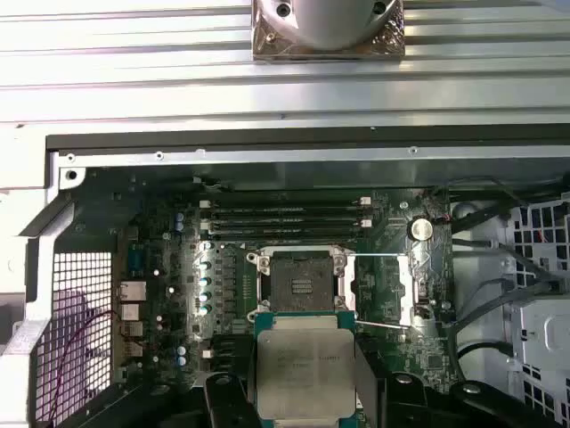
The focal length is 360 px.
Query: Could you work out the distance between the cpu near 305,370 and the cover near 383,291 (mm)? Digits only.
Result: 196
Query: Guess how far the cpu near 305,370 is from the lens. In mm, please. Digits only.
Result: 154
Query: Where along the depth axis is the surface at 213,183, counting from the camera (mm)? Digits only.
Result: 317
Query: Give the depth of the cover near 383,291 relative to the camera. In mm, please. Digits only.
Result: 331
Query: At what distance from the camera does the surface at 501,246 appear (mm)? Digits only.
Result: 339
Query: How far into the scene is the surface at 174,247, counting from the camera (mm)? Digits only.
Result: 338
